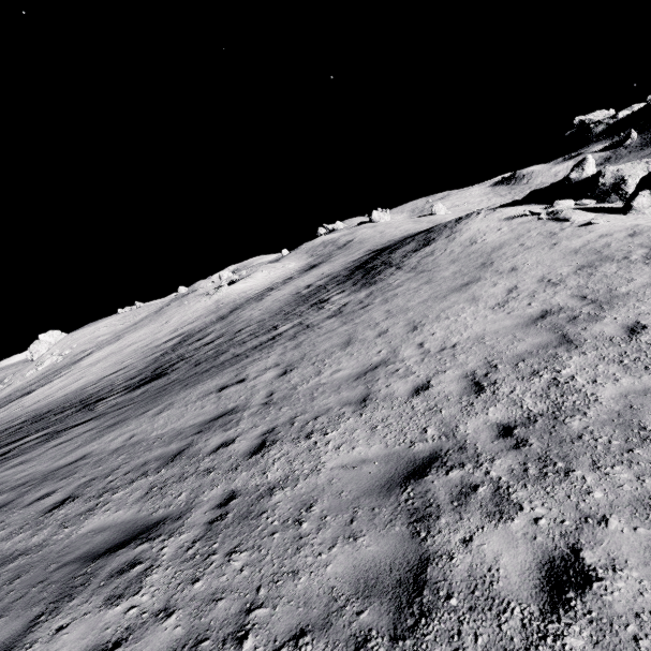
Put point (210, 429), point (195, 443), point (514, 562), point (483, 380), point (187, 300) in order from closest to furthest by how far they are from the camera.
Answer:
point (514, 562), point (483, 380), point (195, 443), point (210, 429), point (187, 300)

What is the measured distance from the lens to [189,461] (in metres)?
6.72

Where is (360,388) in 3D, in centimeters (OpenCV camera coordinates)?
(76, 139, 754)

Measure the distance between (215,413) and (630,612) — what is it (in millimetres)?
8406

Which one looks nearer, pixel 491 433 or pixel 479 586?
pixel 479 586

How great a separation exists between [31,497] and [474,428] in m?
9.24

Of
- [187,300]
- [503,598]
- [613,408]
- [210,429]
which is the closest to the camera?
[503,598]

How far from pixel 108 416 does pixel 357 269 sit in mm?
17236

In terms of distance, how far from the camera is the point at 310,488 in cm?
478

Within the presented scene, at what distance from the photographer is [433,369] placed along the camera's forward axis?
7427 millimetres

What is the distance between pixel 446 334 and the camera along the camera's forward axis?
906cm

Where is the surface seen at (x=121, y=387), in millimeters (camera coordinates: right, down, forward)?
(-11538, 3522, 19160)

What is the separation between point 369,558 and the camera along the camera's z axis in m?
3.33

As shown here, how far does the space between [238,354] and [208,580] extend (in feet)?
40.2

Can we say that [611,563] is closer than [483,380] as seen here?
Yes

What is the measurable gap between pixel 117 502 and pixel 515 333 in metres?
8.76

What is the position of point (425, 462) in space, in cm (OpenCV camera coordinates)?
(133, 184, 464)

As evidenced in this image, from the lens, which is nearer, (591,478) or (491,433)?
(591,478)

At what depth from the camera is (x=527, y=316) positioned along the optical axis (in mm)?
8601

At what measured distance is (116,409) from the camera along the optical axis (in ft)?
45.5

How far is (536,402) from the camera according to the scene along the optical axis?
5.31 metres

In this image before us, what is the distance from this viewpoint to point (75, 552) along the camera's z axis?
4.80 meters

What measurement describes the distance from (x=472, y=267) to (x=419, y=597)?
13417 millimetres
